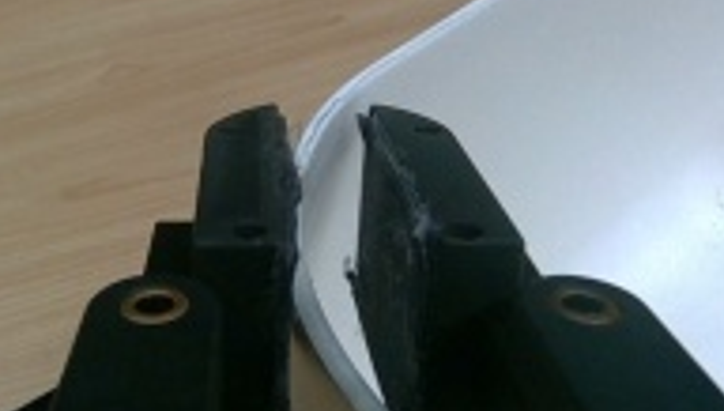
From where the camera is, is point (691, 375) the more distant one compared to point (1, 224)? True or false?
false
Please verify whether the lens is less than 1 inch from point (107, 337). True or false?
false
depth of point (201, 99)
It's about 12.6 inches away.
Which is closer to where the photo was taken from, point (337, 145) or point (16, 111)?
Point (337, 145) is nearer the lens.
how about point (642, 254), is it farther than 7 inches from the camera
True or false?
true
